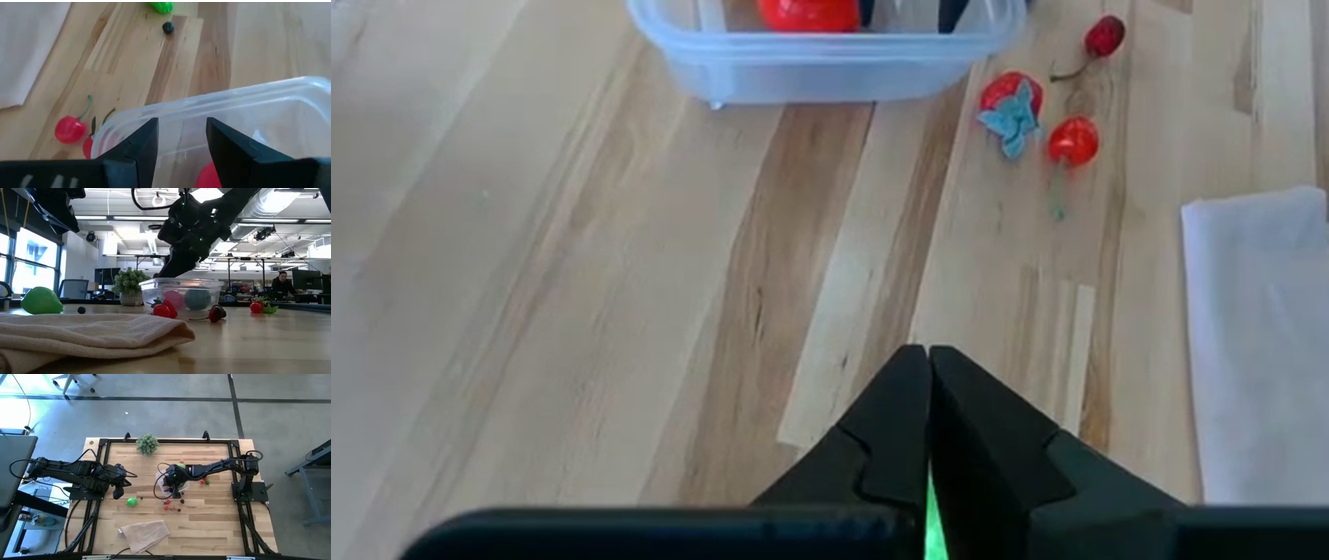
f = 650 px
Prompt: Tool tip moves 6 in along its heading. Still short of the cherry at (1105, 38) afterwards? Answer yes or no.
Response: Yes.

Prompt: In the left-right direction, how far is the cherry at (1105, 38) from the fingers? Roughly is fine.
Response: Right: 5 in.

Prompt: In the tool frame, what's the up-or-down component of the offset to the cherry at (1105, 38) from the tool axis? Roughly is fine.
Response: Up: 2 in.

